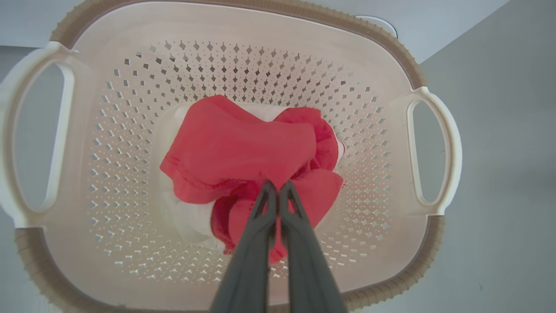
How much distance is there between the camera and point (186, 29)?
0.197 m

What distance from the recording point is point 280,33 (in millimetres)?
210

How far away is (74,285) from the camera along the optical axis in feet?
0.385

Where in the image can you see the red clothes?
(243, 147)

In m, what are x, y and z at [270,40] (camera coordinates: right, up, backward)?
(-0.009, 0.132, -0.216)

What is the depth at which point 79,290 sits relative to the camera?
0.116 metres

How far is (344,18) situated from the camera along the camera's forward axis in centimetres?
18.8

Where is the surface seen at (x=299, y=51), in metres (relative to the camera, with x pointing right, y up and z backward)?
(0.022, 0.125, -0.225)

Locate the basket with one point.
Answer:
[217,64]

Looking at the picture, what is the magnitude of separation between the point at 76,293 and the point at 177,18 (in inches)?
8.88

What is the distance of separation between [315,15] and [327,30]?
18 millimetres

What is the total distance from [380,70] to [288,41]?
0.317ft

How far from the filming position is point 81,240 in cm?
14.7

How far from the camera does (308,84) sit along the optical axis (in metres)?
0.253

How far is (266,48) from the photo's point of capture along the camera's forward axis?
219mm
